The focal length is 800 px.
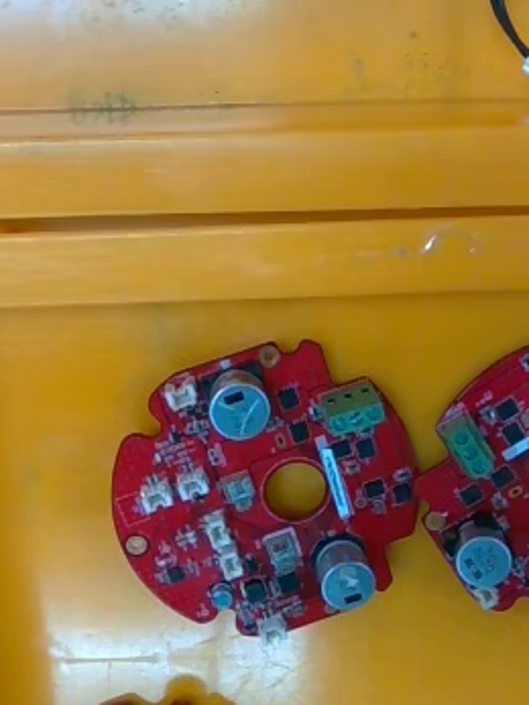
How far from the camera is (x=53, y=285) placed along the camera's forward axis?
0.166 metres

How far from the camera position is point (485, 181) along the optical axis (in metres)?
0.154

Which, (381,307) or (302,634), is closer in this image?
(381,307)

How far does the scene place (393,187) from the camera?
0.510 feet

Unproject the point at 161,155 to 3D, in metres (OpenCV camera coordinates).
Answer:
(-0.019, -0.037, 0.157)

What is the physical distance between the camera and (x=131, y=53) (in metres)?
0.214

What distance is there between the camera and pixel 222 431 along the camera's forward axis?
0.215 m

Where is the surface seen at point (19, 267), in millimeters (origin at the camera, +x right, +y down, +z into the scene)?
(-49, -17, 165)

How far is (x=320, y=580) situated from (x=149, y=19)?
15.9cm

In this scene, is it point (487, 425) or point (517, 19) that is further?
point (487, 425)

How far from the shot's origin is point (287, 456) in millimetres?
235

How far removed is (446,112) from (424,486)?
107 millimetres

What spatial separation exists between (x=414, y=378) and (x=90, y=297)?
105 mm

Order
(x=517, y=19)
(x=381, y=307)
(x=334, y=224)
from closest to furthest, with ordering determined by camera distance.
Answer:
(x=334, y=224), (x=517, y=19), (x=381, y=307)

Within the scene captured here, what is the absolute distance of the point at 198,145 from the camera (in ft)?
0.512

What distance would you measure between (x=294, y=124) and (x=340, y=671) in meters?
0.178

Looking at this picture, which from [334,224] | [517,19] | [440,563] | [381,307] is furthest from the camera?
[440,563]

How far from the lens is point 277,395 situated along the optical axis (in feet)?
0.756

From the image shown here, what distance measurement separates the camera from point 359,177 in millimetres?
155

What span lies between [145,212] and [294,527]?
0.119 meters

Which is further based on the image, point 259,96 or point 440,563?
point 440,563

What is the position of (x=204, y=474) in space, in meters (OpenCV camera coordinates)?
(-0.017, 0.036, 0.233)

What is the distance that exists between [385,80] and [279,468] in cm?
11.2
